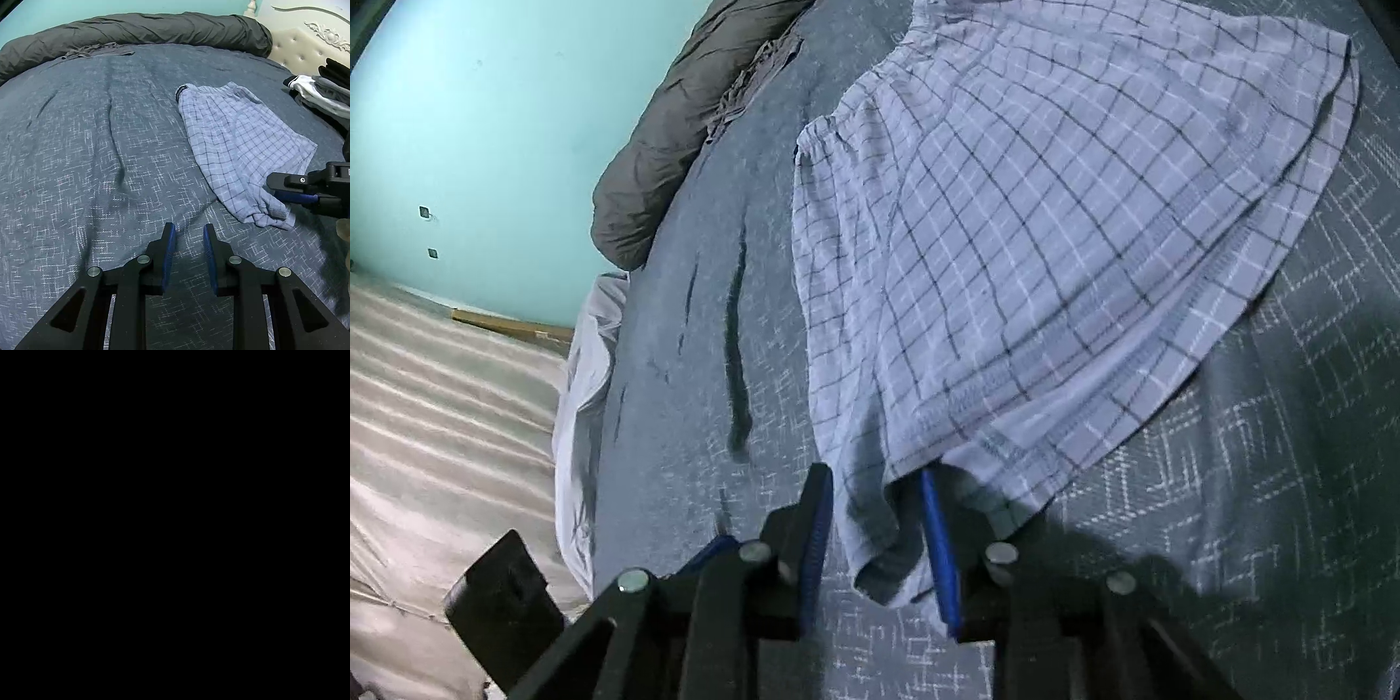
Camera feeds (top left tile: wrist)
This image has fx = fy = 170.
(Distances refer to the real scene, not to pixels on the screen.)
Prompt: Distance from pixel column 268, row 238 to pixel column 59, row 268?
Response: 21.2 cm

Prompt: Pixel column 249, row 201 is how far from the camera?
Response: 16.5 cm

Prompt: How far back from the lens is the dark blue bedspread located at column 80, row 162?
Response: 17.7 cm

Prompt: How far away from the viewer does pixel column 247, row 80 sit?
Response: 44.6 cm

Prompt: is the camera less than 8.7 cm away from pixel column 286, row 175
Answer yes or no.
Response: No

